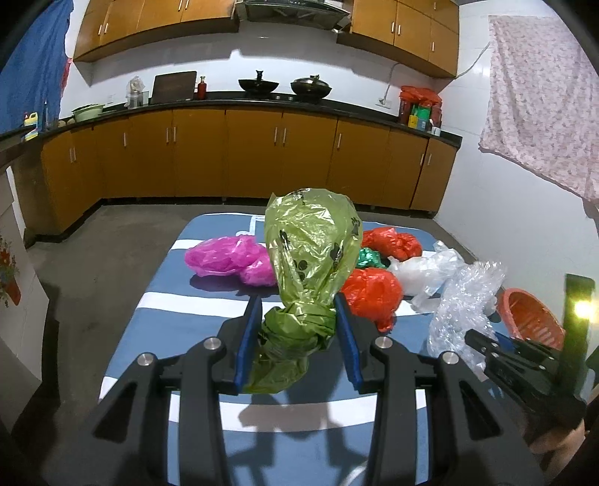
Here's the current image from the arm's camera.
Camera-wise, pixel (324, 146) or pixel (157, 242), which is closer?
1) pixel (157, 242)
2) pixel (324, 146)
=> 1) pixel (157, 242)
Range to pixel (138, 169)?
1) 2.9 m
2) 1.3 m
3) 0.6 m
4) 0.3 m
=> 2) 1.3 m
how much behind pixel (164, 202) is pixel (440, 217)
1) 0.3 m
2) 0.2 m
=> 1) 0.3 m
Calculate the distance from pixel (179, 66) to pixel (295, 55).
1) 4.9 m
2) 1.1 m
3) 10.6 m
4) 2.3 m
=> 2) 1.1 m
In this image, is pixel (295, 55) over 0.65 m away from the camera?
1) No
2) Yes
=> 2) Yes
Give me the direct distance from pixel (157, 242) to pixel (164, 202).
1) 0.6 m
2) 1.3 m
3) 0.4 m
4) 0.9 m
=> 1) 0.6 m
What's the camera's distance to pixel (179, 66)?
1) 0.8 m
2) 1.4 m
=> 2) 1.4 m
